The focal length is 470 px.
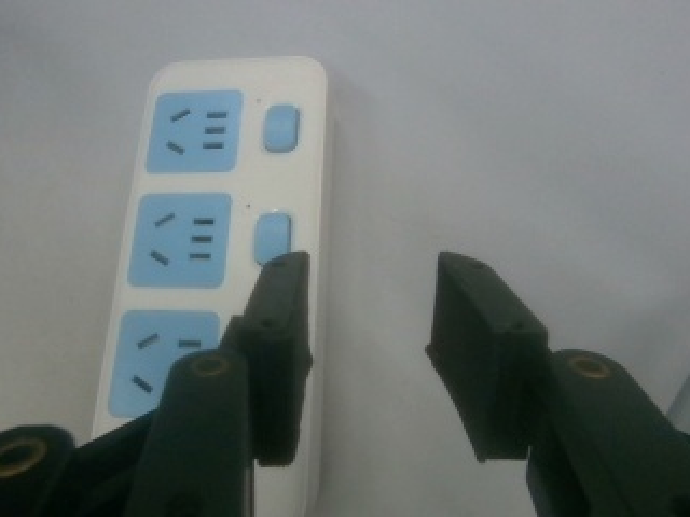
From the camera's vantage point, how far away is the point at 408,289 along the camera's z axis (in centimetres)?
17.8

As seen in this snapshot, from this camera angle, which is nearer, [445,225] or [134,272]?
[134,272]

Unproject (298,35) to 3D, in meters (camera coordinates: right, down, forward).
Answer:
(-0.021, -0.102, 0.212)

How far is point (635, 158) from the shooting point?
0.606 feet

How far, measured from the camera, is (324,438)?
0.165 m

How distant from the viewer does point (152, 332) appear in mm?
151

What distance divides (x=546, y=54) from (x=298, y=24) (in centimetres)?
10.9

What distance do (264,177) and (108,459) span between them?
0.115 m

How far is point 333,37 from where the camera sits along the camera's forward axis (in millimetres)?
210

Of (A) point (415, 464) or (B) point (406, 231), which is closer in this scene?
(A) point (415, 464)

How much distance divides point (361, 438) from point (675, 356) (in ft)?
0.371

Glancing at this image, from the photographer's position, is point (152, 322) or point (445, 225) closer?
point (152, 322)

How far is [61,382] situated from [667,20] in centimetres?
28.8

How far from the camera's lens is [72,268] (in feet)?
0.625

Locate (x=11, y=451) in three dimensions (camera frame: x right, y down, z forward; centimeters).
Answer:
(-4.2, 2.4, 5.7)

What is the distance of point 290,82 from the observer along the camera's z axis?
0.566ft

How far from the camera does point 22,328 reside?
18.5 cm

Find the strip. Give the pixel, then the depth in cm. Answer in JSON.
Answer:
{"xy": [210, 240], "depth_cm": 15.8}
